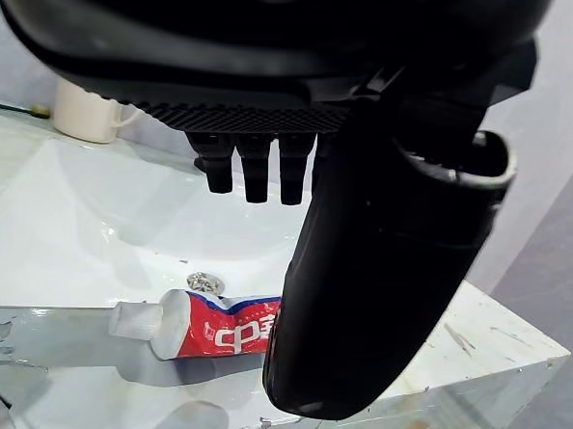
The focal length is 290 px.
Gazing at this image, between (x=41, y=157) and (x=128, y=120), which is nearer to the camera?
(x=41, y=157)

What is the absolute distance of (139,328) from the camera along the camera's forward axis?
0.462ft

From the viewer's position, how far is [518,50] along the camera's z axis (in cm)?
4.3

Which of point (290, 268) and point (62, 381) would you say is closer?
point (290, 268)

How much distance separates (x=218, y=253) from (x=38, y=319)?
343 mm

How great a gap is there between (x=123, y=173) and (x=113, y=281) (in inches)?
5.77

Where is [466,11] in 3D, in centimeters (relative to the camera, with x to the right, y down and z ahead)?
(2.3, -2.6, 3.7)

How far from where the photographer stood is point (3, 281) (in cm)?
17.0

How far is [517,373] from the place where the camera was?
0.278 m

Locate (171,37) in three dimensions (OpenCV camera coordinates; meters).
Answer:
(-0.016, -0.025, 0.044)

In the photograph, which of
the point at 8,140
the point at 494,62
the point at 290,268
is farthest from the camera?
the point at 8,140

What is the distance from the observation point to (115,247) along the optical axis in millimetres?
409

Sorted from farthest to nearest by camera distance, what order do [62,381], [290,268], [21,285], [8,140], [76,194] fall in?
[76,194], [8,140], [21,285], [62,381], [290,268]

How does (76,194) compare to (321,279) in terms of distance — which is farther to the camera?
(76,194)

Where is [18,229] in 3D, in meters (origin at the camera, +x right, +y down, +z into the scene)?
(-0.196, 0.012, 0.223)

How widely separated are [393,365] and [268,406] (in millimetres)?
111

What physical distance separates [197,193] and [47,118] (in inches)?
8.52

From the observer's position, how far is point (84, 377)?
128mm

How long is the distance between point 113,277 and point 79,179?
5.21 inches

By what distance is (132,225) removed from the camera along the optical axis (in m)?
0.427

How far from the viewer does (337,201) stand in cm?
4.8

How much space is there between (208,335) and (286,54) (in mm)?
136

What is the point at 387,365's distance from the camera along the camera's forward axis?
0.202ft
